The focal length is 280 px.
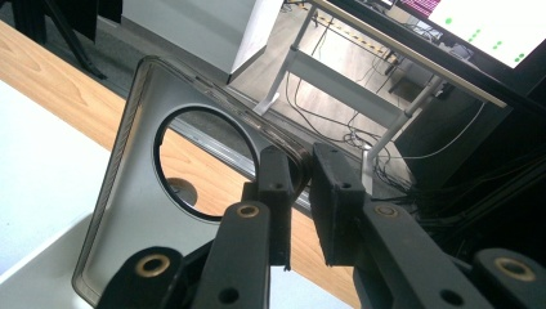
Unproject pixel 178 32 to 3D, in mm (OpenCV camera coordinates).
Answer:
(-560, -723, 1662)

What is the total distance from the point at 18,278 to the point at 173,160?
0.232 metres

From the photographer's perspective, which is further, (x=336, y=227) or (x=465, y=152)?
(x=465, y=152)

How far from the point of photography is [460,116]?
1.448 m

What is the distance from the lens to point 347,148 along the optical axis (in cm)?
177.6

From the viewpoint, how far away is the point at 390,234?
0.199 ft

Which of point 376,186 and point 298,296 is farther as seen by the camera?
point 376,186

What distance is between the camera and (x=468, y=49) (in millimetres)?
1268

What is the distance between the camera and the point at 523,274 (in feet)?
0.173

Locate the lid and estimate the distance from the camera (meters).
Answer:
(128, 213), 0.139 meters

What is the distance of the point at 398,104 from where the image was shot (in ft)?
8.942

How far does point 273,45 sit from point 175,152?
2.409 meters

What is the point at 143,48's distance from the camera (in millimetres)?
1679

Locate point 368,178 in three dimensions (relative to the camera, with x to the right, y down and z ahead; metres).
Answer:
(0.547, 0.138, 1.586)

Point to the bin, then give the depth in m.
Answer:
(39, 256), 0.138 m

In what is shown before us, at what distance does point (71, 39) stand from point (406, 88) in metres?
2.872

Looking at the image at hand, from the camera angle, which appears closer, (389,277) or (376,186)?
(389,277)

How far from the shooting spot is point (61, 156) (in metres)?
0.280

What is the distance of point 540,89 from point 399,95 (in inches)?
73.78
